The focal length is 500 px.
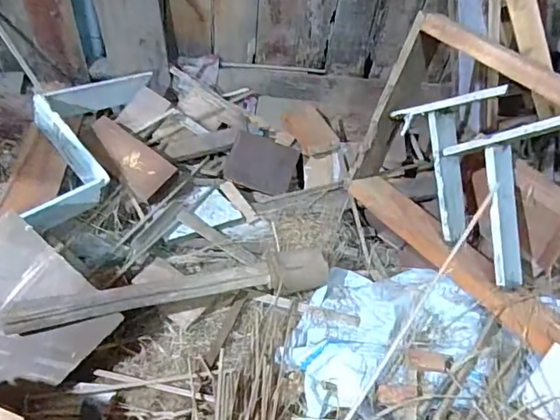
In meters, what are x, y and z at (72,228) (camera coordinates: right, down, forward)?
(-0.438, 0.039, 1.049)

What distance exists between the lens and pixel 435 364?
2.807 ft

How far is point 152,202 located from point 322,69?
2.143 feet

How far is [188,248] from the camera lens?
1.084m

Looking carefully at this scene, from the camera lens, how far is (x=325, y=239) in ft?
3.501

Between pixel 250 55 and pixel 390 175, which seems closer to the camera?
pixel 390 175

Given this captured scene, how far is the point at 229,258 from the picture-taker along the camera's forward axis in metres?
1.084

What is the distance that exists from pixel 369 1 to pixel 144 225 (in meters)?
0.814

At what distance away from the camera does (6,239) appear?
86.5 cm

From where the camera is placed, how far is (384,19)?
4.384 ft

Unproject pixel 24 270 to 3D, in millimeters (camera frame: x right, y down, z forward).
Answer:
(-437, 103, 851)

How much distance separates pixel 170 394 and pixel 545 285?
0.764 metres

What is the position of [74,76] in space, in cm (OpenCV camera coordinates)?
(-57.2, -37.1, 138.1)

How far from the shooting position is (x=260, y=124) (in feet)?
4.048

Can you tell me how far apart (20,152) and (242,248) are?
556 mm

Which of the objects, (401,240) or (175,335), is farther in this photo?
(401,240)

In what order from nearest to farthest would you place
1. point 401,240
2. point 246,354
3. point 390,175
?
point 246,354 → point 401,240 → point 390,175

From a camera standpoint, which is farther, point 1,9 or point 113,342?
point 1,9

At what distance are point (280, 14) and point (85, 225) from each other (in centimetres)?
73.8

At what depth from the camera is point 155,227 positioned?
108.9 cm

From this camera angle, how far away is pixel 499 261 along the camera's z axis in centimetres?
92.7

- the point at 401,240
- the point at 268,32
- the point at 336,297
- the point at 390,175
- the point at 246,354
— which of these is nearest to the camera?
the point at 246,354

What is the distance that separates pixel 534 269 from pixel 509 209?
0.164 meters
